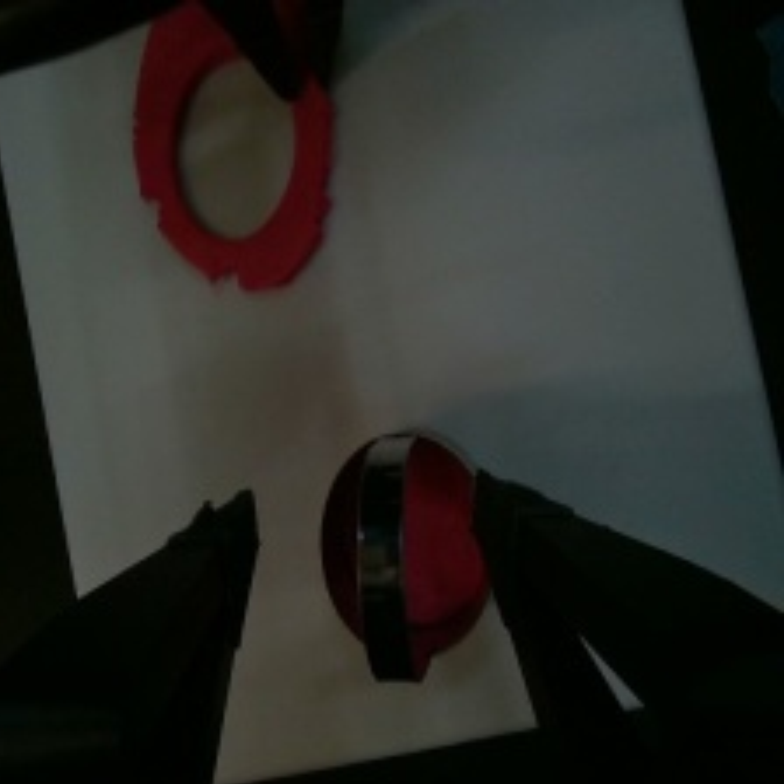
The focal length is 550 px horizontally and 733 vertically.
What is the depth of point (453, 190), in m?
0.197
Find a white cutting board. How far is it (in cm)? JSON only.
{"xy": [526, 260], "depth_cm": 19.2}
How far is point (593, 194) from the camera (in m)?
0.185
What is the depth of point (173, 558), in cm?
10.5
